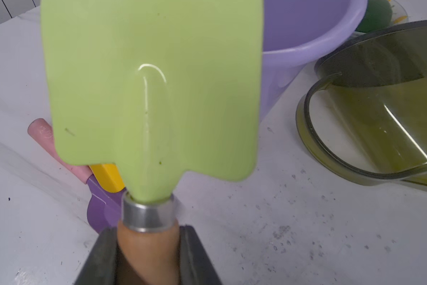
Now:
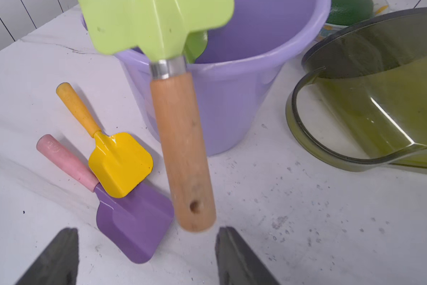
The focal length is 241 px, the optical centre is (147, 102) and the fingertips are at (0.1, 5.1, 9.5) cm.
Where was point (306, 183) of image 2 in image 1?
[311, 193]
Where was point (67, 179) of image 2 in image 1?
[59, 168]
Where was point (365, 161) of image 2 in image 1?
[377, 175]
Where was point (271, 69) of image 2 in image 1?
[290, 70]
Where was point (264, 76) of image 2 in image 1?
[281, 77]
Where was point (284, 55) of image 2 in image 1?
[309, 53]
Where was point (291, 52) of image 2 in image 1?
[318, 50]
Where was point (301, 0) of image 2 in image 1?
out of view
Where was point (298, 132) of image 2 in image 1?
[307, 138]
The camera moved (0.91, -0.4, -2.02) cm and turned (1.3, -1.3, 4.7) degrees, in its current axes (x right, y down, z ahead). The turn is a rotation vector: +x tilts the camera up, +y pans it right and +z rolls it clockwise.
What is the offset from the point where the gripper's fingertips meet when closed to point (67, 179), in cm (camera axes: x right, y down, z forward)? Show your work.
Match in image 1: (59, 168)
Lens distortion: small
Corrected for the turn = (59, 168) rotated by (-1.3, 1.3, -4.7) degrees = (70, 180)
Disparity in x = 70 - 67 = 3 px, too small to triangulate
Depth ≈ 33.0 cm
Right of the camera ≈ -10.8 cm
Down from the camera ≈ 9.8 cm
From the fingertips = (right, down, depth) - fingertips = (-10.8, 9.8, 33.0) - (0.1, 5.1, 9.5) = (-10.9, 4.7, 23.5) cm
Between the fingers? no
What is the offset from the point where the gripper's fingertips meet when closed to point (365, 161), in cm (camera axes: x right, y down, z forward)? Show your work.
Match in image 1: (377, 175)
Lens distortion: small
Corrected for the turn = (377, 175) rotated by (-1.3, 1.3, -4.7) degrees = (395, 163)
Disparity in x = 395 - 365 = 30 px
Pixels from centre = 395 - 147 = 248 px
Depth = (focal length * move right - pixels from centre * move ahead) / disparity = (241 * 0.91 - 248 * (-2.02)) / 30 = (219.31 - (-500.96)) / 30 = 720.27 / 30 = 24.0 cm
Right of the camera ≈ 21.8 cm
Down from the camera ≈ 5.5 cm
From the fingertips = (right, down, depth) - fingertips = (21.8, 5.5, 24.0) - (0.1, 5.1, 9.5) = (21.7, 0.4, 14.5) cm
Between the fingers? no
